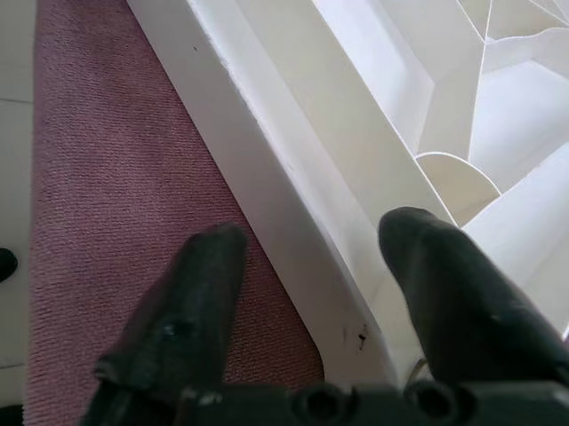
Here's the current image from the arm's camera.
Q: Depth ordering question: the spot at pixel (411, 95) in front of the spot at pixel (142, 236) relative to the camera?
A: No
Q: The spot at pixel (375, 181) and the spot at pixel (85, 319): which of them is farther from the lens?
A: The spot at pixel (375, 181)
Q: Range to the spot at pixel (223, 240)?
A: 9.5 centimetres
Q: Work out how far the spot at pixel (375, 181) is from the spot at pixel (102, 35).
A: 12.6 centimetres
